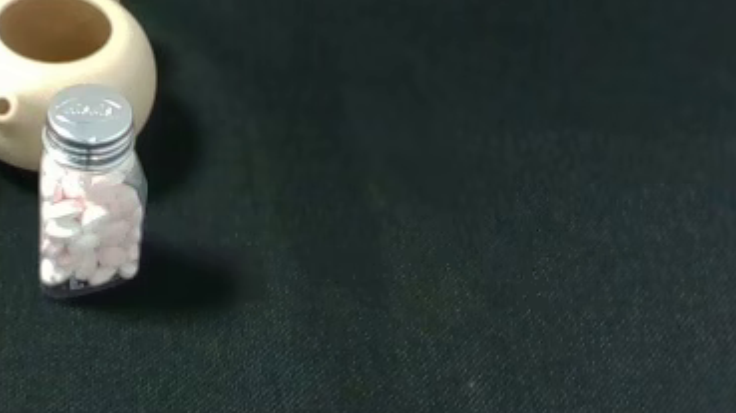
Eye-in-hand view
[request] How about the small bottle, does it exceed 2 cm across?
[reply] yep
